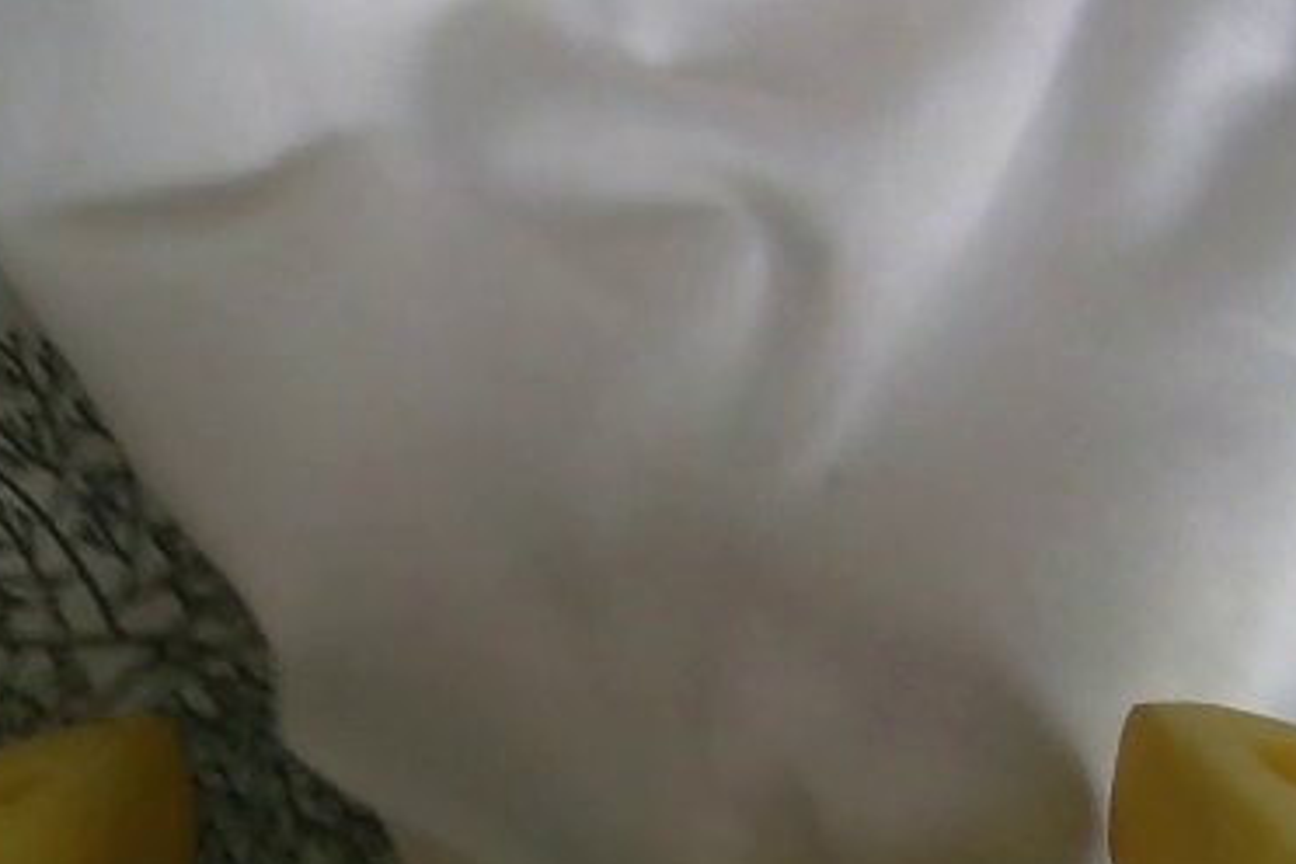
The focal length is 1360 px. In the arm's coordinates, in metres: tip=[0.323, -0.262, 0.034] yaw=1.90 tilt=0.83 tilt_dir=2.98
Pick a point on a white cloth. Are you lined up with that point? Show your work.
White cloth: at (799, 81)
Where the gripper would land if it went straight down: (613, 763)
Gap right in the image ≈ 0.015 m
Gap up in the image ≈ 0.054 m
Image right, in the arm's axes = (cos(yaw), sin(yaw)) = (cos(1.90), sin(1.90)) = (-0.323, 0.946)
Image up, in the arm's axes = (-sin(yaw), cos(yaw)) = (-0.946, -0.323)
Move = gap right × image right + gap up × image up = 0.015 × (-0.323, 0.946) + 0.054 × (-0.946, -0.323) = (-0.056, -0.003) m
Target = tip + move = (0.323, -0.262) + (-0.056, -0.003) = (0.267, -0.265) m
Distance to move = √((-0.056)² + (-0.003)²) = 0.056 m
Lined up (within 0.02 m)? 0.056 ≥ 0.02, so no
